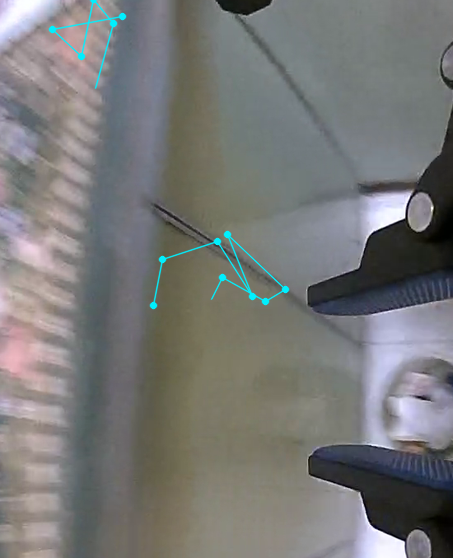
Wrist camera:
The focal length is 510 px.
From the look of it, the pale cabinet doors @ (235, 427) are 46.7 cm from the camera.
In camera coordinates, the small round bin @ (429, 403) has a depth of 79.8 cm.
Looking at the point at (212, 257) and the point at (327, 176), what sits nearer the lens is the point at (212, 257).
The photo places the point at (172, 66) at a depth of 42.9 cm.
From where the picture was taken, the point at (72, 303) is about 29.0 cm away.
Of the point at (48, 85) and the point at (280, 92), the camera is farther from the point at (280, 92).
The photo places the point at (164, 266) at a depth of 39.5 cm.
